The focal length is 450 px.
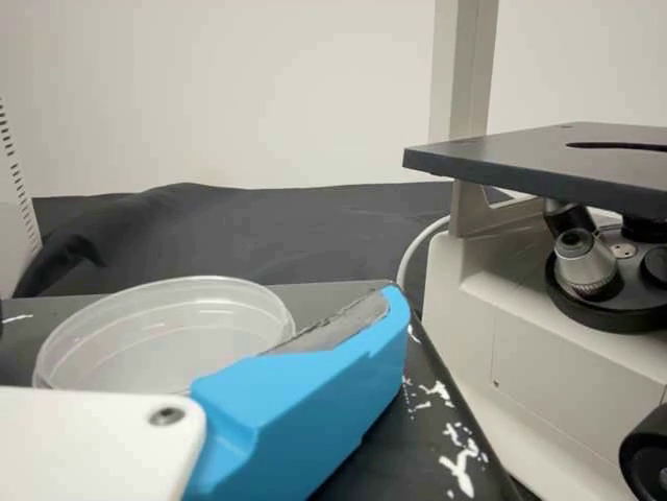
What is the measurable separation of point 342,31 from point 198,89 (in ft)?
0.903

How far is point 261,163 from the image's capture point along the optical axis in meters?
0.872

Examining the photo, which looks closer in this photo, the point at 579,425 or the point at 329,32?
the point at 579,425

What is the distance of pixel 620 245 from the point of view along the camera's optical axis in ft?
0.880

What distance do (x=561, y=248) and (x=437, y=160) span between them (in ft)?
0.282

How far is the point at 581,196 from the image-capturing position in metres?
0.199

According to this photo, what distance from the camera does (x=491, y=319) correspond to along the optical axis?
12.28 inches

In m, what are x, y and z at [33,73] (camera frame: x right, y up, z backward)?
(-0.529, 0.319, -0.821)

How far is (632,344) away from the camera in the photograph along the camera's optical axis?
0.800ft

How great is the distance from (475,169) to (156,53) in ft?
2.420

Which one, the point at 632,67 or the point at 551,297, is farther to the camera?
the point at 632,67

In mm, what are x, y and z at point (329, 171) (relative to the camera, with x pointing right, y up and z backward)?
(1, 154, -871)

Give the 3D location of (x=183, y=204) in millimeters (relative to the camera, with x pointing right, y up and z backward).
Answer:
(-237, 78, -743)

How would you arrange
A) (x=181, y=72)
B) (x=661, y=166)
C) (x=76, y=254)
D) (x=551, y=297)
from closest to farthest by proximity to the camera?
(x=661, y=166), (x=551, y=297), (x=76, y=254), (x=181, y=72)

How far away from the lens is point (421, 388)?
0.599 feet

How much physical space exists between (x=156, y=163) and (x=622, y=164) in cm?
82.4

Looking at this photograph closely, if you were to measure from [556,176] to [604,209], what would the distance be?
0.090 ft

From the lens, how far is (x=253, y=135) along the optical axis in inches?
33.64

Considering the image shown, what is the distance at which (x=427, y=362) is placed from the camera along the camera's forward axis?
0.647 feet

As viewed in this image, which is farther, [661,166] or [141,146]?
[141,146]

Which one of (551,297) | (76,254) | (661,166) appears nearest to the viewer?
(661,166)

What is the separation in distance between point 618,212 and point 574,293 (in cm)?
9.5

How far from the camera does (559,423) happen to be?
276 mm
